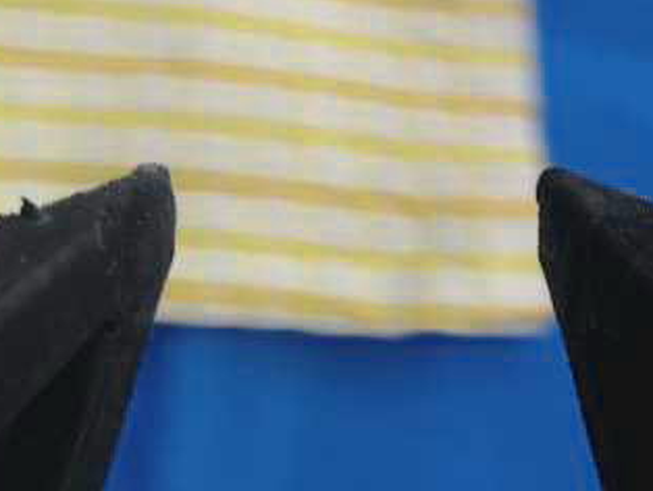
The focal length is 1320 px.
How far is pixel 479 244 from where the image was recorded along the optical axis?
1.041 ft

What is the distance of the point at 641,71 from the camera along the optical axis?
1.126 ft

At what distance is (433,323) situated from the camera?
0.309 meters

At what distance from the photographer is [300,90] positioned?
1.037 feet

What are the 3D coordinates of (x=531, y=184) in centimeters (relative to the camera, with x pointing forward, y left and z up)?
(32.6, -5.1, 1.5)

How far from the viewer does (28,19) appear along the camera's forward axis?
0.304 meters

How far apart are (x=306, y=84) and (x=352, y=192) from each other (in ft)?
0.094

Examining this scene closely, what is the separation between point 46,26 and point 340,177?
0.252 feet

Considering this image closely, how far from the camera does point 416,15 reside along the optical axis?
0.329m

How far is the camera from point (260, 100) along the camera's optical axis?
31.3 cm

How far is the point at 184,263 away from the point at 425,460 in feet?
0.229

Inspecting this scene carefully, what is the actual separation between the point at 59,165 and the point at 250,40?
55 mm

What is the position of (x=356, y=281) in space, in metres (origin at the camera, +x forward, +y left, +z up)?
(0.307, -0.007, -0.008)

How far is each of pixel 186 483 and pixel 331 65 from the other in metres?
0.105

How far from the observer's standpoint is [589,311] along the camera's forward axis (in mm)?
133

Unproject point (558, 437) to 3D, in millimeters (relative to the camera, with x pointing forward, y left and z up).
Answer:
(308, -54, -44)

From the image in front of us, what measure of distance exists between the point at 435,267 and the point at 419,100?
0.042 meters

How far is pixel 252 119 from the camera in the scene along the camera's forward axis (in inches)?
12.25
